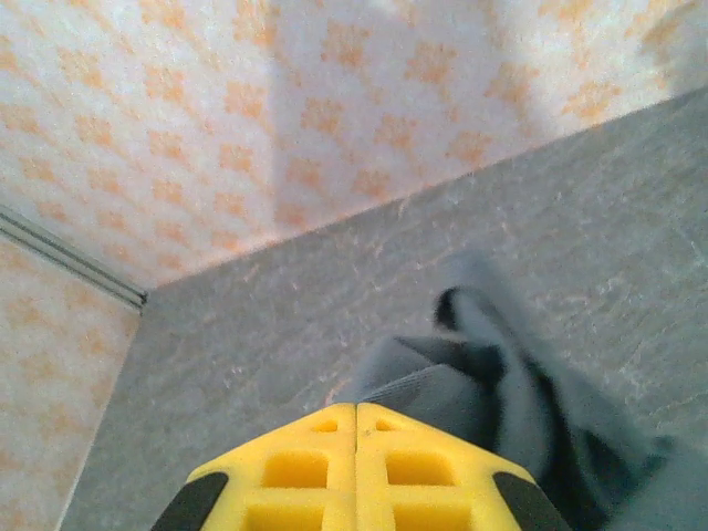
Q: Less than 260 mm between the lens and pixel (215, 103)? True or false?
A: false
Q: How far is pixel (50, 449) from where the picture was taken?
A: approx. 695 mm
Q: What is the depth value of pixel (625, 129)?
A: approx. 483 mm
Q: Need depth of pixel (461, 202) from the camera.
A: approx. 549 mm
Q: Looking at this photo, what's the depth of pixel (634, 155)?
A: approx. 459 mm
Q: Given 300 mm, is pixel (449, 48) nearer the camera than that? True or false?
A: false
